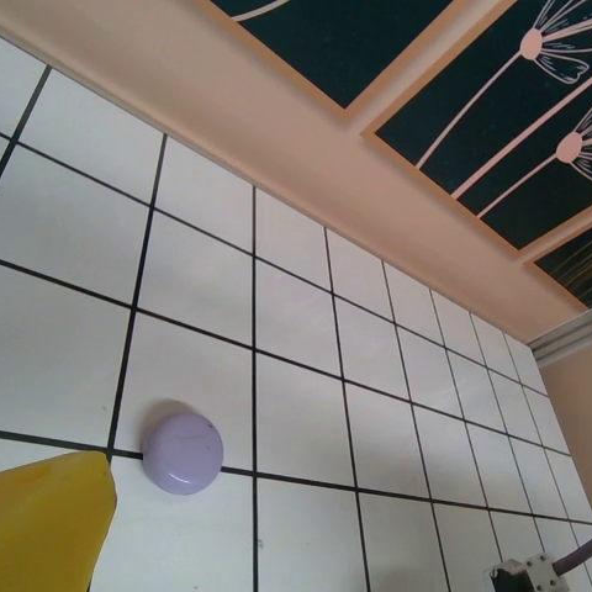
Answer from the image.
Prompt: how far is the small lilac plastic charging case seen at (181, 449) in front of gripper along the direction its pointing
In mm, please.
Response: 147 millimetres.

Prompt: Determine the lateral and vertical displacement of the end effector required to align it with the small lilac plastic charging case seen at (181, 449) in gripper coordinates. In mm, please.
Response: Left: 100 millimetres, down: 134 millimetres.

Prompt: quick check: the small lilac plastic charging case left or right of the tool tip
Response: Left.

